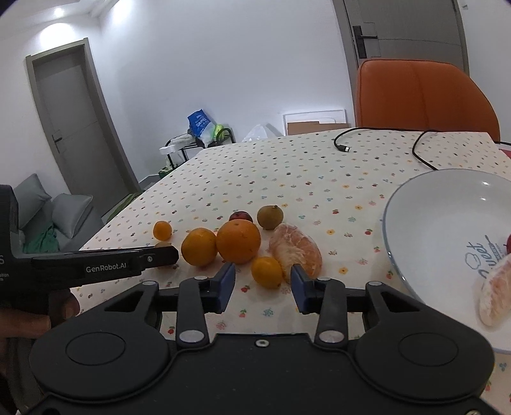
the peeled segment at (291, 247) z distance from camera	20.0 centimetres
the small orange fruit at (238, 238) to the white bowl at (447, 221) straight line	20.4 centimetres
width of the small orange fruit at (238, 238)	4.0 centimetres
